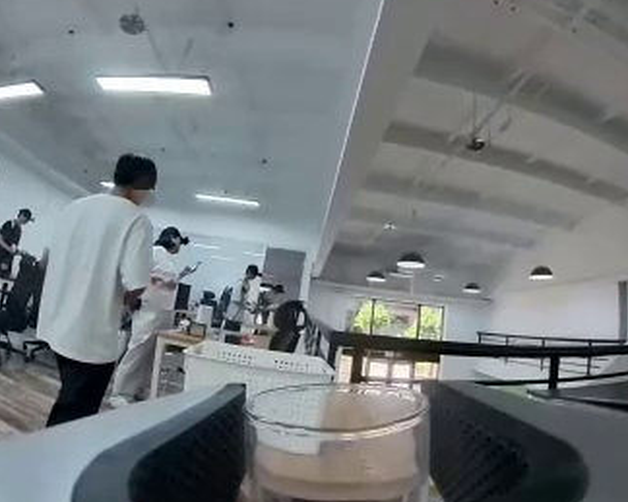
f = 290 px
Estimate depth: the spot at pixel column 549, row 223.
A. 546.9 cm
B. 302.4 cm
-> A
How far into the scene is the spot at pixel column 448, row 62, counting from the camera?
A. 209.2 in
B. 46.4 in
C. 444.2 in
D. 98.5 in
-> D
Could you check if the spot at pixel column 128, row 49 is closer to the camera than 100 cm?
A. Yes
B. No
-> B
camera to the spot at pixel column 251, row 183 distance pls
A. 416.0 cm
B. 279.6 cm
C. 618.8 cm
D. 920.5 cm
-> C
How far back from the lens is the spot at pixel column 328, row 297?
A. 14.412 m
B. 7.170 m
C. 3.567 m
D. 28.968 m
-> B
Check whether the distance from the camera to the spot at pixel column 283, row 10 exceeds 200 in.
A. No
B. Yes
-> A
